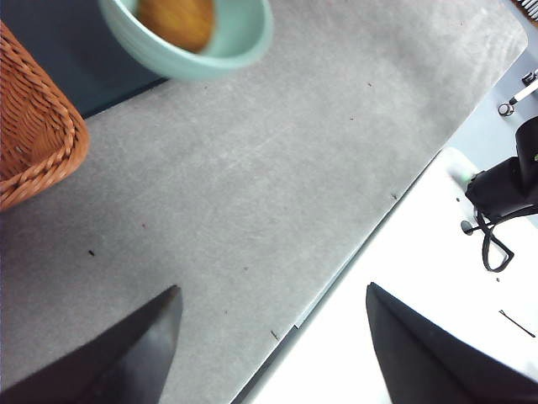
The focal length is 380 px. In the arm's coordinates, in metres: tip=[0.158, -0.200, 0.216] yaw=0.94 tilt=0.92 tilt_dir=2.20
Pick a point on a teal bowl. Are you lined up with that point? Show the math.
Teal bowl: at (241, 37)
Where the gripper would land, going straight down: (180, 363)
Error right in the image ≈ 0.018 m
Error up in the image ≈ 0.291 m
Image right, in the arm's axes = (cos(yaw), sin(yaw)) = (cos(0.94), sin(0.94)) = (0.590, 0.808)
Image up, in the arm's axes = (-sin(yaw), cos(yaw)) = (-0.808, 0.590)
Move = error right * image right + error up * image up = 0.018 * (0.590, 0.808) + 0.291 * (-0.808, 0.590) = (-0.225, 0.186) m
Goal = tip + move = (0.158, -0.200) + (-0.225, 0.186) = (-0.067, -0.014) m
Length of the move = sqrt((-0.225)^2 + 0.186^2) = 0.292 m
Lined up (within 0.02 m)? 0.292 >= 0.02, so no
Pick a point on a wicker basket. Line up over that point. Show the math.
Wicker basket: at (44, 132)
Where the gripper would land, going straight down: (180, 363)
Error right in the image ≈ -0.117 m
Error up in the image ≈ 0.137 m
Image right, in the arm's axes = (cos(yaw), sin(yaw)) = (cos(0.94), sin(0.94)) = (0.590, 0.808)
Image up, in the arm's axes = (-sin(yaw), cos(yaw)) = (-0.808, 0.590)
Move = error right * image right + error up * image up = -0.117 * (0.590, 0.808) + 0.137 * (-0.808, 0.590) = (-0.180, -0.014) m
Goal = tip + move = (0.158, -0.200) + (-0.180, -0.014) = (-0.022, -0.214) m
Length of the move = sqrt((-0.180)^2 + (-0.014)^2) = 0.181 m
Lined up to begin with (within 0.02 m)? 0.181 >= 0.02, so no
